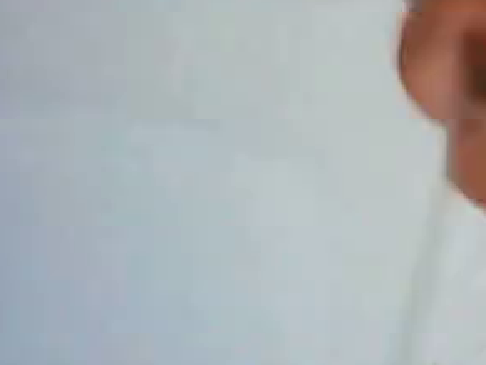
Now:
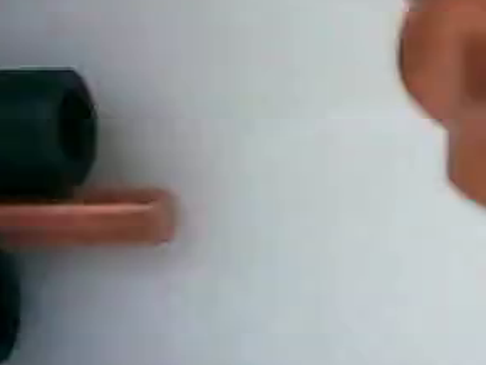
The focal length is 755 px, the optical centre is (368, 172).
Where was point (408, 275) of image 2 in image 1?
out of view
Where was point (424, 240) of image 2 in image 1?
out of view
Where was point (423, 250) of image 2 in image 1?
out of view
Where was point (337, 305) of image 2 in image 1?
out of view
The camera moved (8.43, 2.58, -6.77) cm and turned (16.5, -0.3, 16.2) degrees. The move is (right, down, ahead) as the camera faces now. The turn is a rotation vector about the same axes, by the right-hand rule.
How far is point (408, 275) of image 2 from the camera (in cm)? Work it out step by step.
In image 1: out of view, so can't triangulate
Depth ≈ 25.7 cm
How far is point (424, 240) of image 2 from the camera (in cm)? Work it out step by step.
In image 1: out of view, so can't triangulate
Depth ≈ 25.7 cm
